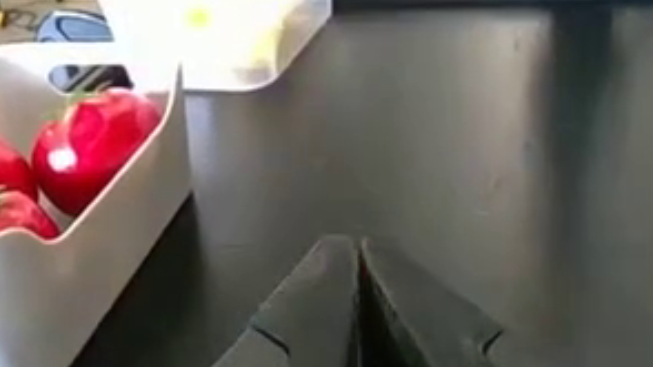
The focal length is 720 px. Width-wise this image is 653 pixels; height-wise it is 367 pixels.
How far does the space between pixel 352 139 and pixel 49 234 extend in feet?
0.648

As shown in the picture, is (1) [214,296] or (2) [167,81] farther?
(2) [167,81]

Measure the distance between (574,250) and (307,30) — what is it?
314mm

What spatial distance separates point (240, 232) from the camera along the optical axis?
371 mm

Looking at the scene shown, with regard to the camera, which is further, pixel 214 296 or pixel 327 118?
pixel 327 118

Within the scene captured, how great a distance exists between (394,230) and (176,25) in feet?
0.795

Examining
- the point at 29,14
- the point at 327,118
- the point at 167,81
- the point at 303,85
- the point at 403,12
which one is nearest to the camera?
the point at 167,81

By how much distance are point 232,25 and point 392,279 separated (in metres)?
0.432

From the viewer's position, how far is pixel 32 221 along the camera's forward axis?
30.0 cm

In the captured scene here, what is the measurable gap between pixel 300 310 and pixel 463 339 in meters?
0.017

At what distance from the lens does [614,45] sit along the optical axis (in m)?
0.523

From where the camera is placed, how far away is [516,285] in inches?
12.52

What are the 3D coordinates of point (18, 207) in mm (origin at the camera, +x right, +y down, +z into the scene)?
(-131, 10, 302)

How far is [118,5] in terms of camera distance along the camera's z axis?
20.15 inches

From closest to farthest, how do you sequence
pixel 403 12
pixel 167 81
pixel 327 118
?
pixel 167 81 < pixel 327 118 < pixel 403 12

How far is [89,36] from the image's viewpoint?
0.575m

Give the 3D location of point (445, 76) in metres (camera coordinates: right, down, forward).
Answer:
(0.083, -0.075, 0.506)

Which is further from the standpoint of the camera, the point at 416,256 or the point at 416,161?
the point at 416,161

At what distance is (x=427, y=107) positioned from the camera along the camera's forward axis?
468 mm

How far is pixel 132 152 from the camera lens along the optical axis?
14.14 inches

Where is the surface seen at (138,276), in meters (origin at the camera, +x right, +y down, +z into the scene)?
(-0.091, 0.045, 0.348)

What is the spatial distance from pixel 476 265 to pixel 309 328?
26.7 centimetres

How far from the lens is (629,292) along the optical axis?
307mm
